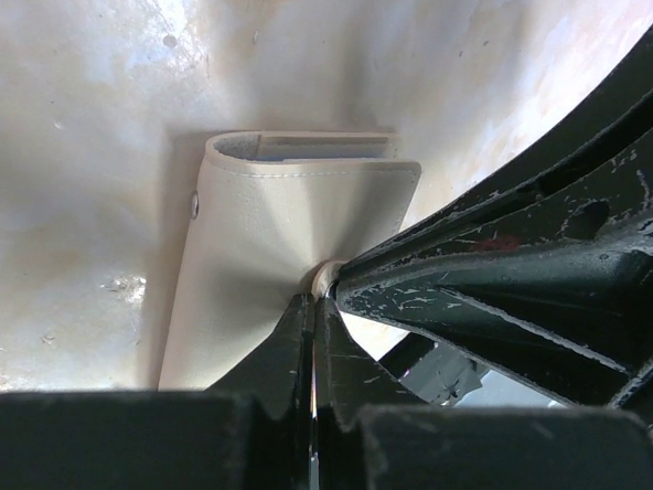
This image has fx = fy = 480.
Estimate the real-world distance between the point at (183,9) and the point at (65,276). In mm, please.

65 millimeters

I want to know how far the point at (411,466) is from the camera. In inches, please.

1.2 inches

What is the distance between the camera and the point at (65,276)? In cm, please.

11.0 centimeters

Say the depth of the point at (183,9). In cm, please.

9.5 centimeters

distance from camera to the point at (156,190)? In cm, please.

11.3 centimeters

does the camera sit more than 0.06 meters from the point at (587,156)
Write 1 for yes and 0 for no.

1

